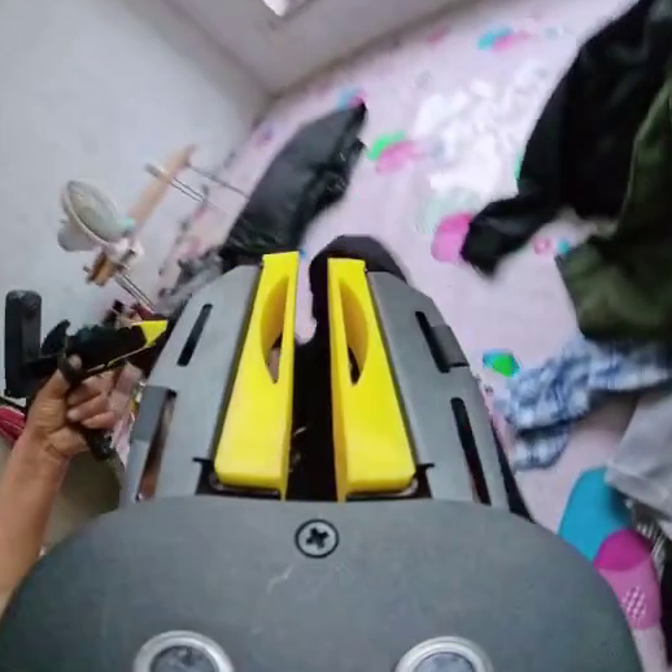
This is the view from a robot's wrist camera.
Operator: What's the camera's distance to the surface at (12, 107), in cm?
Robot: Around 107.1 centimetres.
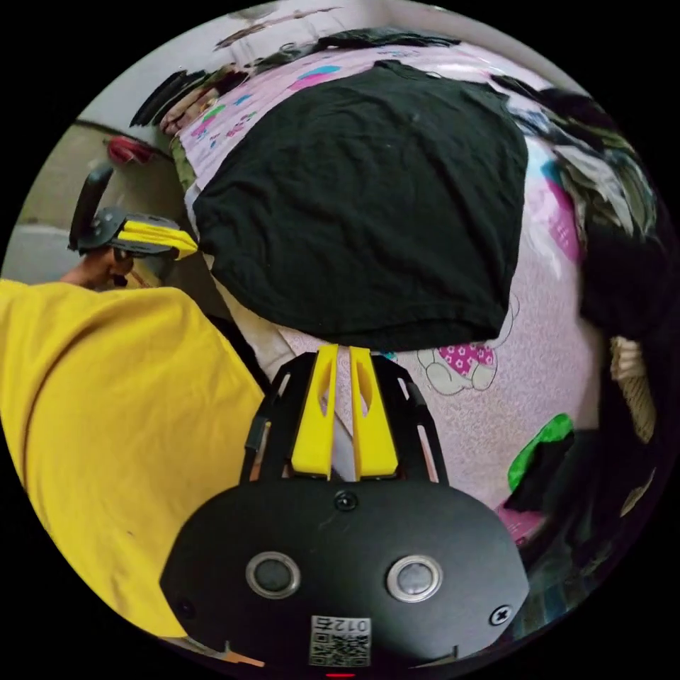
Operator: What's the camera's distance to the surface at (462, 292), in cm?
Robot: Around 22.1 centimetres.
